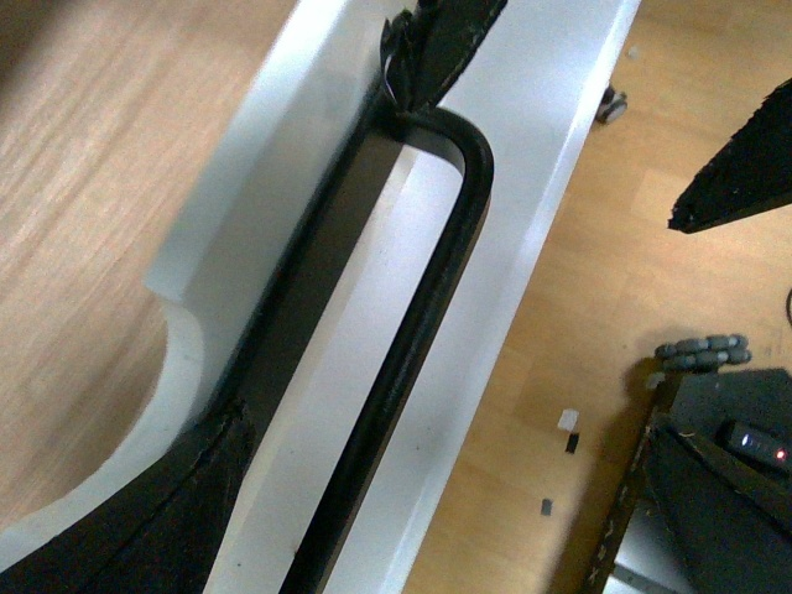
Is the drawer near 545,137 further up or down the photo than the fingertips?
up

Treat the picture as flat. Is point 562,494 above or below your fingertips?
below

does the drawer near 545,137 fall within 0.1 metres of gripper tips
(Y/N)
N

